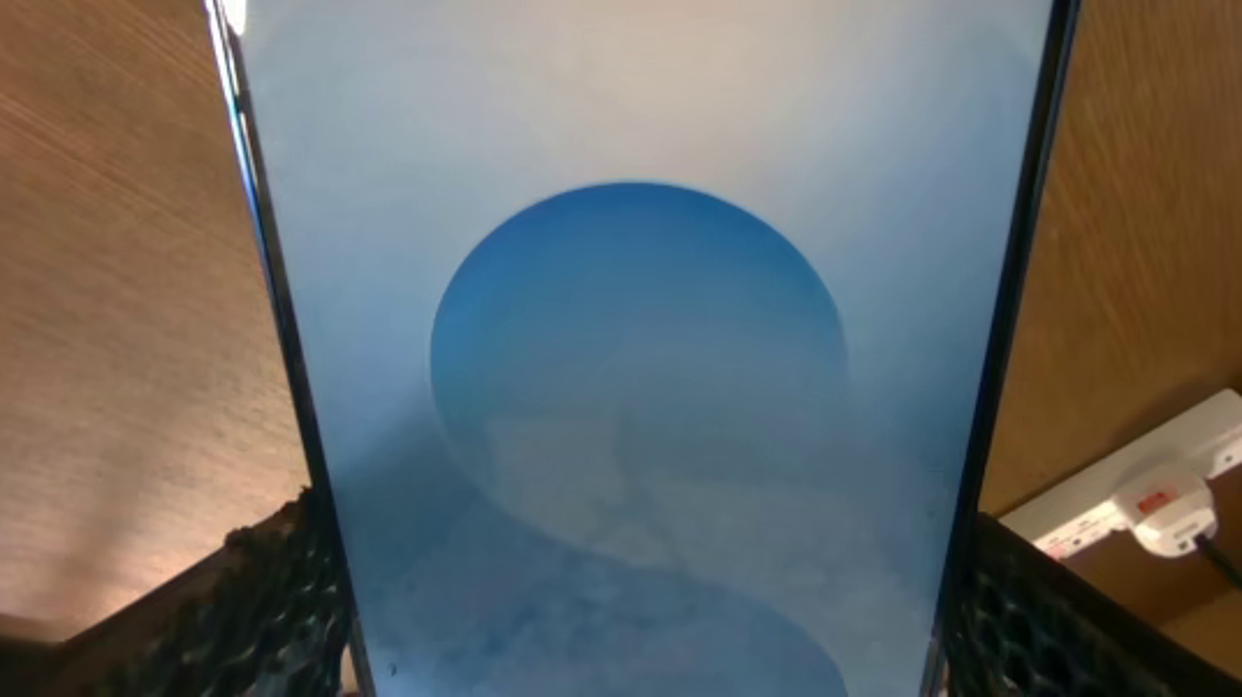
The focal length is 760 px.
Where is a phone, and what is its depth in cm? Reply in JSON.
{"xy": [640, 96], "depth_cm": 6.7}
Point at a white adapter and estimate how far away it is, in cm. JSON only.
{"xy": [1138, 492], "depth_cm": 47.5}
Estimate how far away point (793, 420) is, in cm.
7.8
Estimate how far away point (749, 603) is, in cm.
8.5
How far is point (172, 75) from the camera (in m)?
0.212
